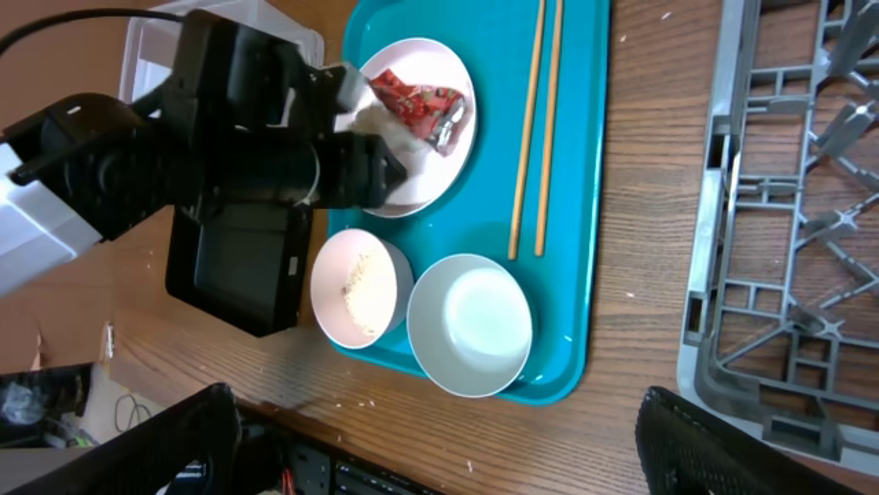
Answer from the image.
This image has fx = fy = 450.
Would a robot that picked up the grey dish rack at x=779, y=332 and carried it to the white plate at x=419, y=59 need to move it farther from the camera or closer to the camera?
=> farther
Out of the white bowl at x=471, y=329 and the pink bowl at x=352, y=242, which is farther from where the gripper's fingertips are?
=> the pink bowl
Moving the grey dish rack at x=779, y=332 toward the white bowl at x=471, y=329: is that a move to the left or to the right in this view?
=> left
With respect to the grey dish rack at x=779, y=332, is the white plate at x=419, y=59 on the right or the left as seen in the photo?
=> left
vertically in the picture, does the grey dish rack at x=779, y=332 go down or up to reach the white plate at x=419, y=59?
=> up
